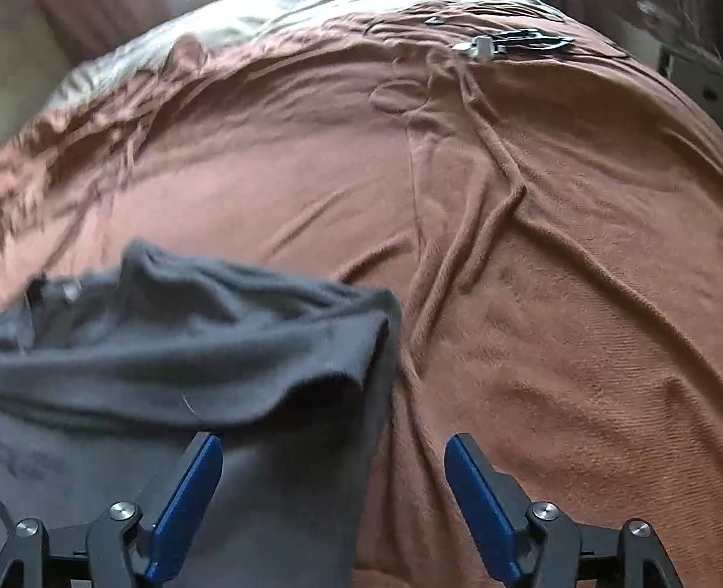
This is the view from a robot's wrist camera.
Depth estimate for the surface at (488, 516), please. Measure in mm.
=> 67 millimeters
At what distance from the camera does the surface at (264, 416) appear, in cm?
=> 14.3 centimeters
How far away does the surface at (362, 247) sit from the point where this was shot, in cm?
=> 19.7 centimeters
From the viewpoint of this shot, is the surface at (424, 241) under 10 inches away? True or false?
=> True
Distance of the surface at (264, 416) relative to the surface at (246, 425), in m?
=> 0.009 meters
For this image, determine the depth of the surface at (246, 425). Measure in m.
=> 0.144 meters
